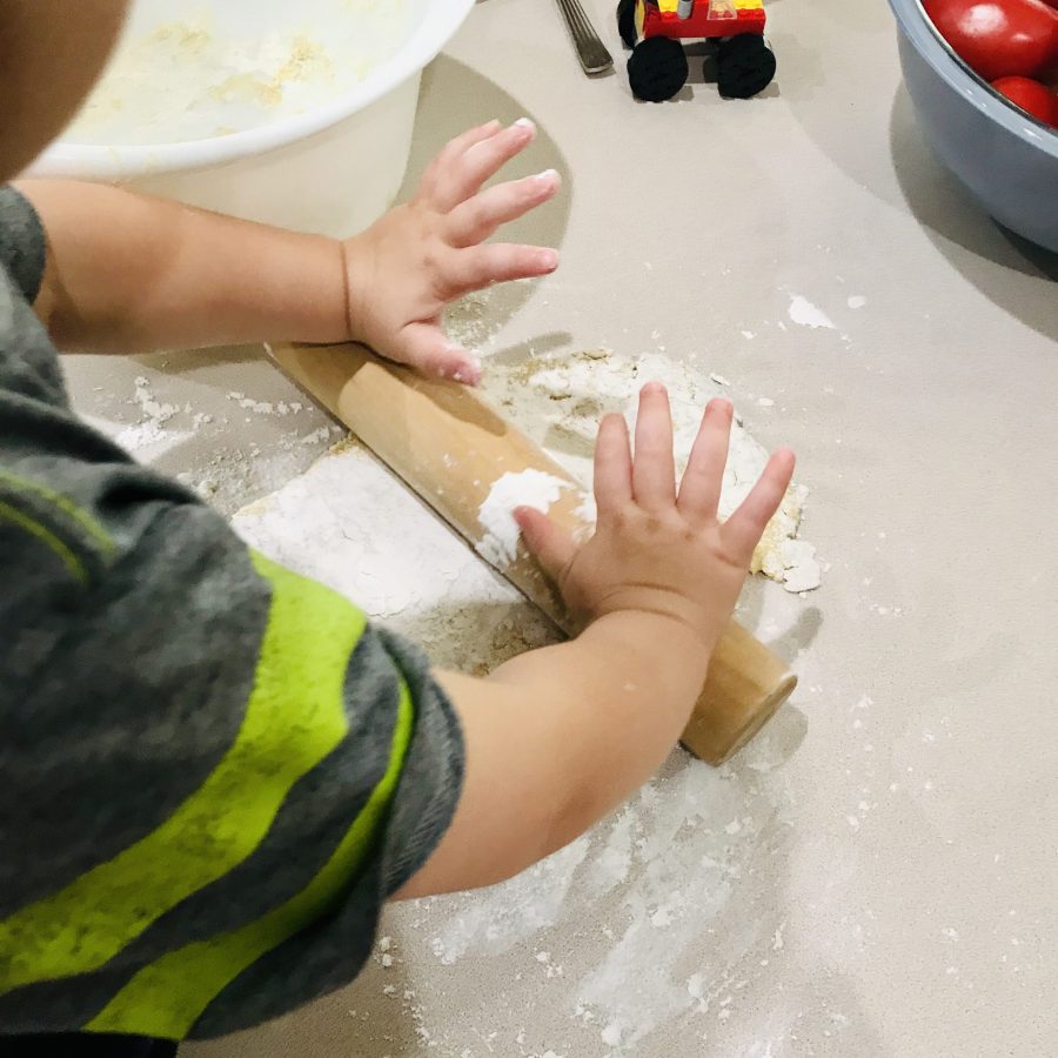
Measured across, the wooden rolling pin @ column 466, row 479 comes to 4.1 centimeters.
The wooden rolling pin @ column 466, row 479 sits 50.6 centimeters from the camera.
